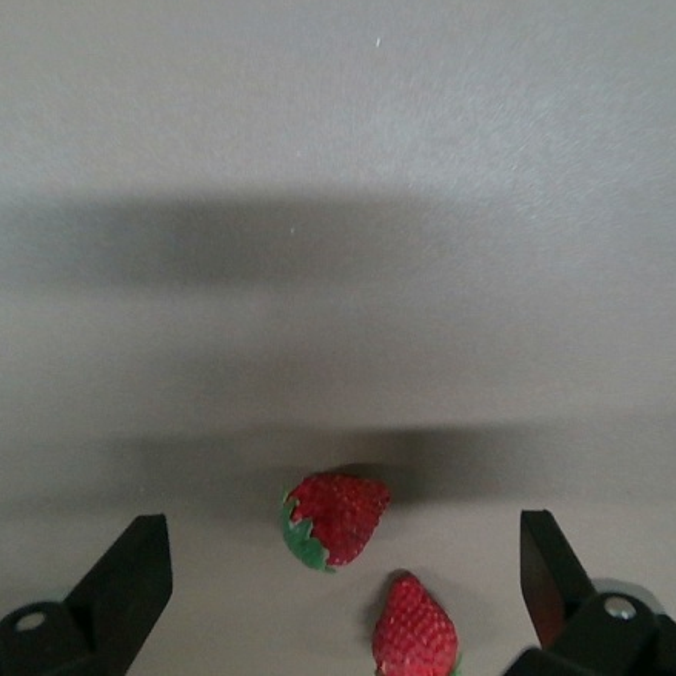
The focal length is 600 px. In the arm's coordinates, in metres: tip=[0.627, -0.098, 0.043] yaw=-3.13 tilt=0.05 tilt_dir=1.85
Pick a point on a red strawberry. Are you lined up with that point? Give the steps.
Red strawberry: pixel (331, 513)
Spot straight below the gripper: (352, 450)
Error right in the image ≈ -0.006 m
Error up in the image ≈ -0.014 m
Image right, in the arm's axes = (cos(yaw), sin(yaw)) = (cos(-3.13), sin(-3.13)) = (-1.000, -0.012)
Image up, in the arm's axes = (-sin(yaw), cos(yaw)) = (0.012, -1.000)
Move = error right × image right + error up × image up = -0.006 × (-1.000, -0.012) + (-0.014) × (0.012, -1.000) = (0.006, 0.014) m
New position = tip + move = (0.627, -0.098) + (0.006, 0.014) = (0.633, -0.084) m
Length of the move = √(0.006² + 0.014²) = 0.015 m
Lined up (within 0.02 m)? 0.015 < 0.02, so yes
